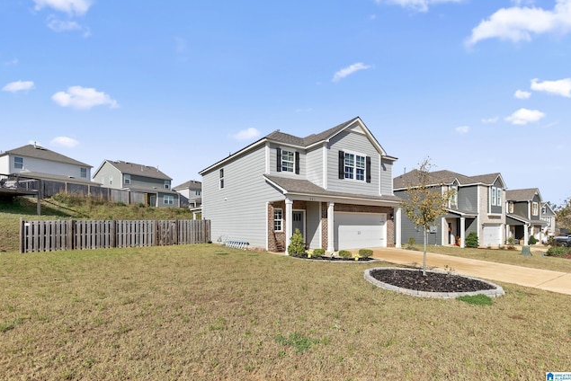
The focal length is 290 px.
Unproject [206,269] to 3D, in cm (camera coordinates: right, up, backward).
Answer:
(-284, -283, -1042)

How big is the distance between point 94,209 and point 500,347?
108ft

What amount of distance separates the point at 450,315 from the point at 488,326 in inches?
25.4

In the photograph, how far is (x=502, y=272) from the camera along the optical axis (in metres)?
11.1

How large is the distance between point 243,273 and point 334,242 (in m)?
9.11

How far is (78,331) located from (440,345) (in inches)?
224

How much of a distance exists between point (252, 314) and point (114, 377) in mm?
2638

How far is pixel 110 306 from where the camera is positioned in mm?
5924

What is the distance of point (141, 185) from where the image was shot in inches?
1651

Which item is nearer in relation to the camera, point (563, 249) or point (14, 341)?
point (14, 341)

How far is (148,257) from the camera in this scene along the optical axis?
13.2m

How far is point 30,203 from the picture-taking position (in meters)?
26.3

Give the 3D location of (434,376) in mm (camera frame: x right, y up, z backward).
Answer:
(1830, -2287, -3544)

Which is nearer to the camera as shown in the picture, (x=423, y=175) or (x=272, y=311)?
(x=272, y=311)

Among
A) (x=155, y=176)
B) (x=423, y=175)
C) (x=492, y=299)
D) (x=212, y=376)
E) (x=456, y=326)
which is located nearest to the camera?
(x=212, y=376)

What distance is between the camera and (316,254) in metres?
13.6

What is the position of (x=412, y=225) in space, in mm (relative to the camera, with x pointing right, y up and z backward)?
(11154, -3051, -25460)

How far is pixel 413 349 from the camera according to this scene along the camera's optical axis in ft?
14.0

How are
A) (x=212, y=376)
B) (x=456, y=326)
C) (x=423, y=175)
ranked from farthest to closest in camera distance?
(x=423, y=175) → (x=456, y=326) → (x=212, y=376)

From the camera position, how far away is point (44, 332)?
4.62 metres

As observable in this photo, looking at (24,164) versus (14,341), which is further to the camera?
(24,164)

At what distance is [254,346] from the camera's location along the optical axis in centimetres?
427

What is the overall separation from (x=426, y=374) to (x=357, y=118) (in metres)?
16.7
